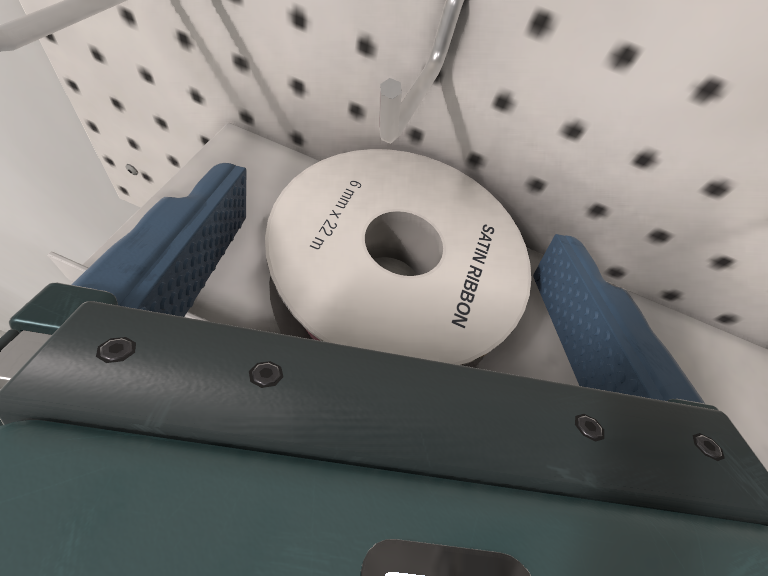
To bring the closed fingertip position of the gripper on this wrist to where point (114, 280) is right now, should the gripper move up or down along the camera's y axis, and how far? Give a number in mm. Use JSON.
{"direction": "down", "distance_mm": 21}

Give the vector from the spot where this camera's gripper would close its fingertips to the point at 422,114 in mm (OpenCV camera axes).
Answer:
(8, -42, 3)

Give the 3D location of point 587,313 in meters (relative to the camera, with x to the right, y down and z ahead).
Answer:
(0.060, 0.008, 0.122)

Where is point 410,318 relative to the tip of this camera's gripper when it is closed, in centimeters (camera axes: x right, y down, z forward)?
(0.2, 3.2, -2.7)

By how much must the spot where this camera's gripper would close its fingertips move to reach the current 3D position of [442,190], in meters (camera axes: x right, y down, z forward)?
(0.016, -0.014, 0.004)

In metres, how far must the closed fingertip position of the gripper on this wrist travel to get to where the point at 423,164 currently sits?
0.03

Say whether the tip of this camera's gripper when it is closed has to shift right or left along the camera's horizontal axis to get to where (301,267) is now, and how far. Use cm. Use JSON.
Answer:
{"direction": "left", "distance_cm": 3.1}

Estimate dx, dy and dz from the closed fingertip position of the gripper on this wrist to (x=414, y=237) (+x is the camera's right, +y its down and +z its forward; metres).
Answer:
(0.005, 0.004, 0.004)

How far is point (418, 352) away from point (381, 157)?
3.14 inches

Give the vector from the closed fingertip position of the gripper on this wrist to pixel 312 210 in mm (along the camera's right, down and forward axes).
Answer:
(-30, -3, -13)

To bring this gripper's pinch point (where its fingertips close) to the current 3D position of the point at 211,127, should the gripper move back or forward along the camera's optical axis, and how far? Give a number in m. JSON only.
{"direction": "forward", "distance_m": 0.049}

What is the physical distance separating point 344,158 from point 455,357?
8.4cm

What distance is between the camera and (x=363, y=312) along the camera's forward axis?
12.2cm

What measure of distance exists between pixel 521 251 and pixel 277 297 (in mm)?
89

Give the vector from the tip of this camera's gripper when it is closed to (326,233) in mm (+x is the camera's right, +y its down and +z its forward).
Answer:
(-25, 5, -17)

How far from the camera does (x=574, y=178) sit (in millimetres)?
152

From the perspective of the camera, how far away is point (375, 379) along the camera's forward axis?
6.3 cm

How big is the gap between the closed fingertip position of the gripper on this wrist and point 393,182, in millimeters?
16

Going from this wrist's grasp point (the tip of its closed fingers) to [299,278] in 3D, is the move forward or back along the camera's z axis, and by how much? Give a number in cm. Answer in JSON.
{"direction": "back", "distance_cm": 2.7}

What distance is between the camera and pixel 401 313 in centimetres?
12.4
